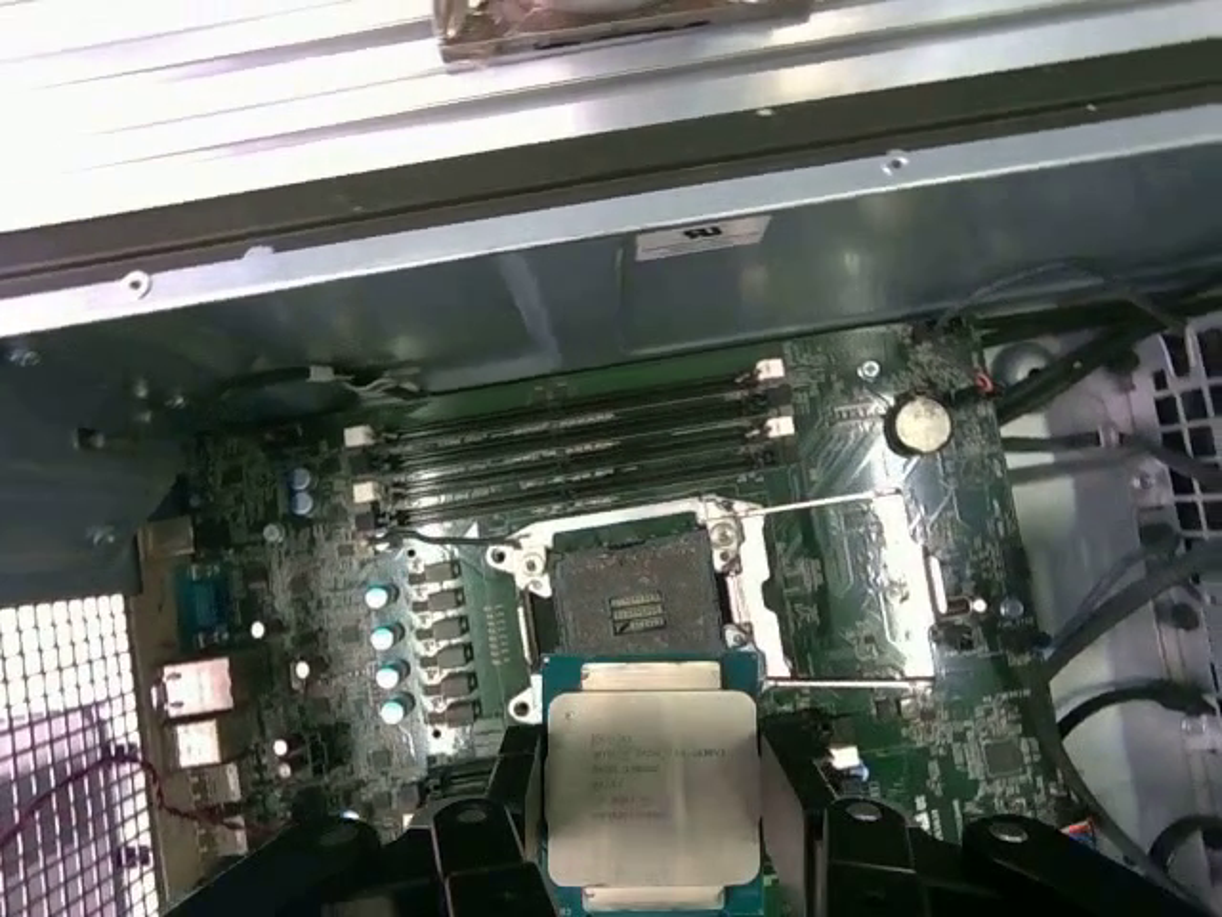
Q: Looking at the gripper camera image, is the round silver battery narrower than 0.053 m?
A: yes
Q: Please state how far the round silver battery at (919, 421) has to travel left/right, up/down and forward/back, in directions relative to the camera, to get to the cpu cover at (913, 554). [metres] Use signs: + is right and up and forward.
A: (-0.001, -0.049, +0.002)
